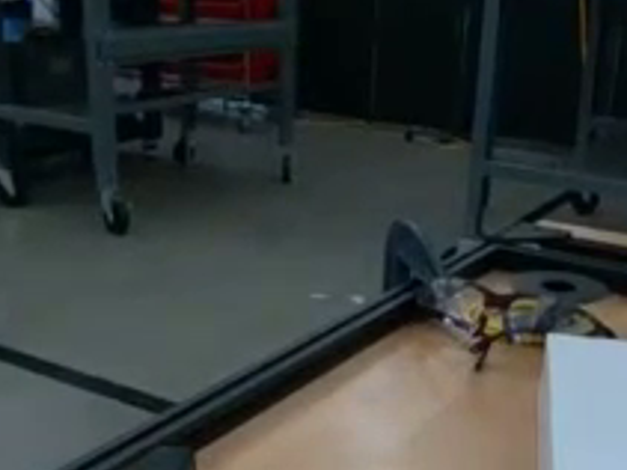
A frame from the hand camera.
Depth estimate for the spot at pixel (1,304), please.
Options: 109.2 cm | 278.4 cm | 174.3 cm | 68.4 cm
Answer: 278.4 cm
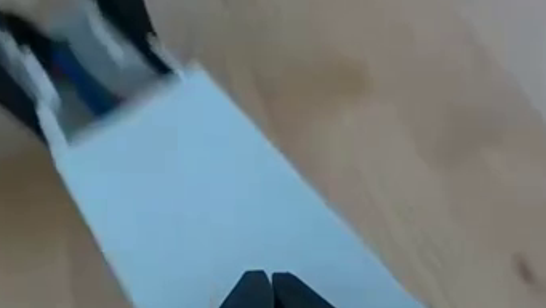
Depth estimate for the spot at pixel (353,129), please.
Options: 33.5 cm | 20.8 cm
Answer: 20.8 cm
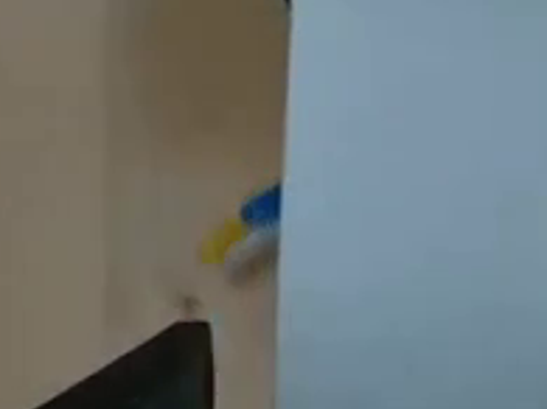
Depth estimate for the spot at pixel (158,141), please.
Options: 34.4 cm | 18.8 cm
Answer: 18.8 cm
